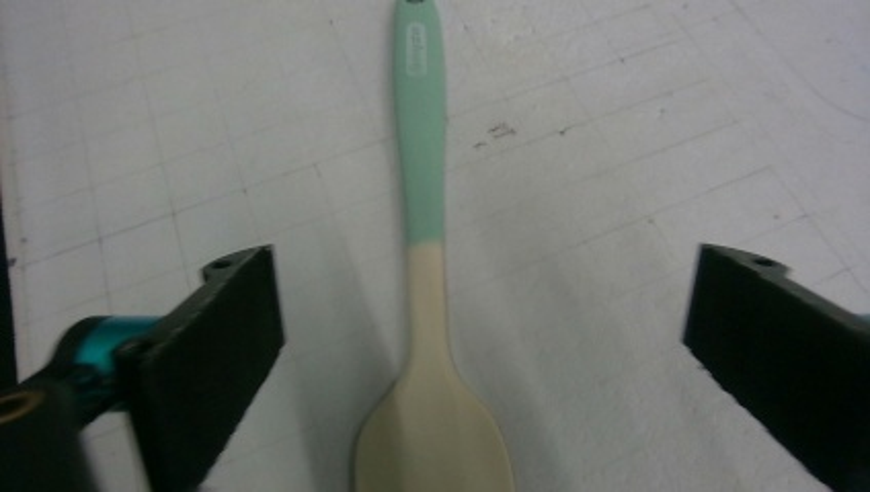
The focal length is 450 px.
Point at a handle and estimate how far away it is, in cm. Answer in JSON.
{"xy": [417, 56], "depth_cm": 16.5}
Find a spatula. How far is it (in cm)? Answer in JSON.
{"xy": [429, 445], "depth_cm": 11.9}
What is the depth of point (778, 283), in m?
0.070
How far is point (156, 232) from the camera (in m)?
0.142
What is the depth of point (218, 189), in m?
0.146
